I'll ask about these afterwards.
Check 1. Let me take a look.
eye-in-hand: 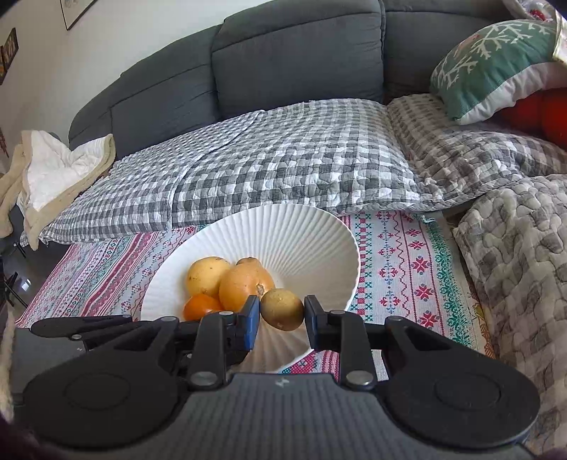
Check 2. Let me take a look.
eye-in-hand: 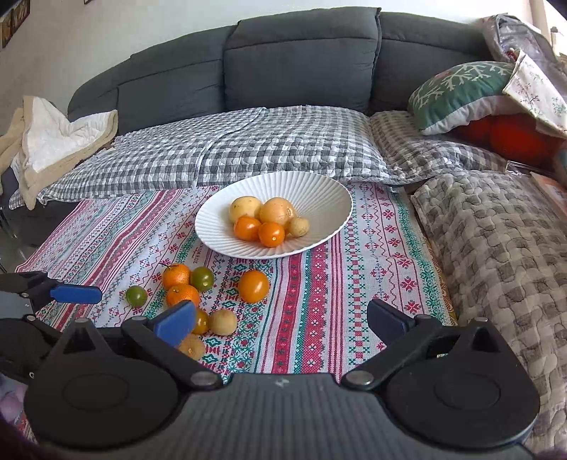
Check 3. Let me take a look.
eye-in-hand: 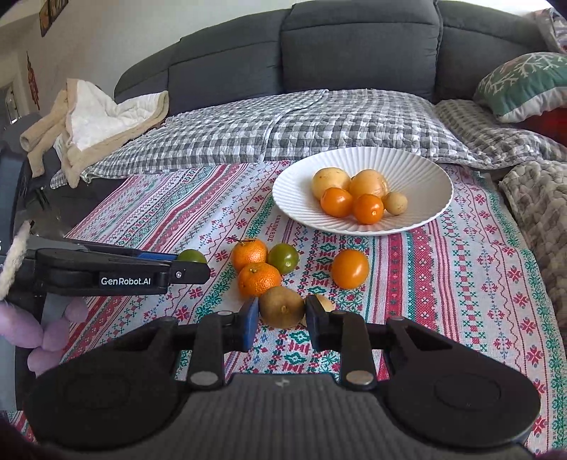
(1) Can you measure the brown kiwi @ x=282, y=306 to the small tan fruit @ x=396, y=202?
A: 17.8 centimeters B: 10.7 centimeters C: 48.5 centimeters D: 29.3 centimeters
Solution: A
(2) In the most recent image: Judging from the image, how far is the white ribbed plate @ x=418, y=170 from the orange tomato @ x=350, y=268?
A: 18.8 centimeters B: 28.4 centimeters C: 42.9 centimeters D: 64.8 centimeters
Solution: A
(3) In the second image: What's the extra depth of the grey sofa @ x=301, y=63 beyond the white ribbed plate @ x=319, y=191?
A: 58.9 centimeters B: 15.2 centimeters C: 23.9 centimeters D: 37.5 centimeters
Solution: D
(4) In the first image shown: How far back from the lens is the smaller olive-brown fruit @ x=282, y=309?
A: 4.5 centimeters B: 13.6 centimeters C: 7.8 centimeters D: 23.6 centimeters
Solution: B
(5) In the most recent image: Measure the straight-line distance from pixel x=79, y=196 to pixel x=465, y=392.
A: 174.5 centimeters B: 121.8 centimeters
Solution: B
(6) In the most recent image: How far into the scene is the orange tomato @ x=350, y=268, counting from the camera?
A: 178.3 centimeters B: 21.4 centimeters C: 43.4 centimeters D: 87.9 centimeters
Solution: B
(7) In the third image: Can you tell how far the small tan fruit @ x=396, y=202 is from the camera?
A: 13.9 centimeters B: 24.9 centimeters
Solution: B
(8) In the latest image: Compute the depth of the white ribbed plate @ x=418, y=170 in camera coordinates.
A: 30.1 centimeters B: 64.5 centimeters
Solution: A
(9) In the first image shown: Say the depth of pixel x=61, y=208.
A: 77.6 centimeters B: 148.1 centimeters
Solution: A
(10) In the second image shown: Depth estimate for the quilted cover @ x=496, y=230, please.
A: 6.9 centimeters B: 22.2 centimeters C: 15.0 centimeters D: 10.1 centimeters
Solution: B
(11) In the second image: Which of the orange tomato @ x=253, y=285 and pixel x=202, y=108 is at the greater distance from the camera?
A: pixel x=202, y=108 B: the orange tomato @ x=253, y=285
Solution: A
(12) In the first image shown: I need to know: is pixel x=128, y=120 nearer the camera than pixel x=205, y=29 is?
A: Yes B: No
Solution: B
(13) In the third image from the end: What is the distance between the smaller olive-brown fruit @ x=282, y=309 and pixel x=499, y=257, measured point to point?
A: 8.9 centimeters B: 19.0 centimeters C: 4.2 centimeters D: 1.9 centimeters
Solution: B
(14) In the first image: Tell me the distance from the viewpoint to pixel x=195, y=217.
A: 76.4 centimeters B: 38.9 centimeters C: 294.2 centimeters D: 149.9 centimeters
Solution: B
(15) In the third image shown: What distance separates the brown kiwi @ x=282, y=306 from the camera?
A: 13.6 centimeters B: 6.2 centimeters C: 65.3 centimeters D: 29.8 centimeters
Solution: A
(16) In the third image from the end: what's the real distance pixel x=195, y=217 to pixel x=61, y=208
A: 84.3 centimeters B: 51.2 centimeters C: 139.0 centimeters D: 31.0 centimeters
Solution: A
